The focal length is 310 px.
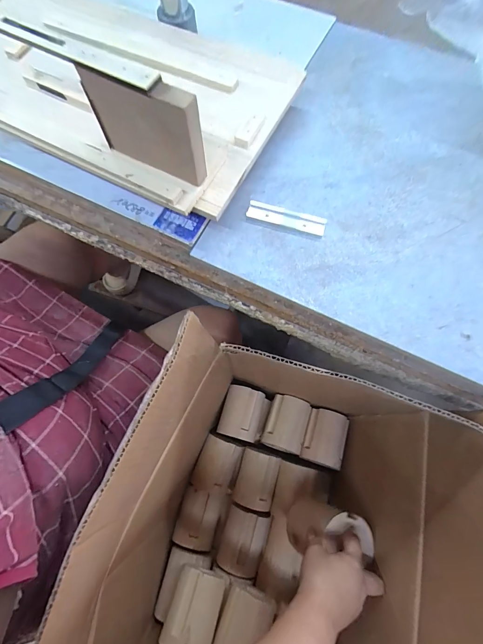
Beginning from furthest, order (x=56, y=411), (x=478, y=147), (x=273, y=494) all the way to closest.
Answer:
1. (x=273, y=494)
2. (x=478, y=147)
3. (x=56, y=411)

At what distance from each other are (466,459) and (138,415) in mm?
296

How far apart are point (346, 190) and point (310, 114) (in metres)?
0.11

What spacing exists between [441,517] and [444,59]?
53.2cm

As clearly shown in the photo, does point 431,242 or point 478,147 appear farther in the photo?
point 478,147

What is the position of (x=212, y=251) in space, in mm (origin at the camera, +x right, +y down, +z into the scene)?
(-29, -70, 309)

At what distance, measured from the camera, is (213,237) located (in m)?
0.32

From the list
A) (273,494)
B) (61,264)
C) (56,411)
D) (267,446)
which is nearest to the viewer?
(56,411)

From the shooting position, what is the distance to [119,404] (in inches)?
14.12

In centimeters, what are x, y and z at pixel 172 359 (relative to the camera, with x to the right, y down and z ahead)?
(-5.8, 3.2, 26.4)

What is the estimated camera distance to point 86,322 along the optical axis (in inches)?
17.09

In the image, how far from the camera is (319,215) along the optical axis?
31.9 centimetres

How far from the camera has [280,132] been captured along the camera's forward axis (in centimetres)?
35.3

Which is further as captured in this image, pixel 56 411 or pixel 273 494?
pixel 273 494

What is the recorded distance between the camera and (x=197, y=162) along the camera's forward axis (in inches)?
10.06

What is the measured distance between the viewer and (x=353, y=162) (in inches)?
13.46

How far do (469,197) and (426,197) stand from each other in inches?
1.78

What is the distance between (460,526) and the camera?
27.8cm

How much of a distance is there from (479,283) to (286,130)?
260 millimetres

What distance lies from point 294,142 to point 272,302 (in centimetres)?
18.9

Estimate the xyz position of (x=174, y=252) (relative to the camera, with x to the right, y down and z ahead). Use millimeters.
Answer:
(-70, -73, 329)

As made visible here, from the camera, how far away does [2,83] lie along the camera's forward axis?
33.3 cm
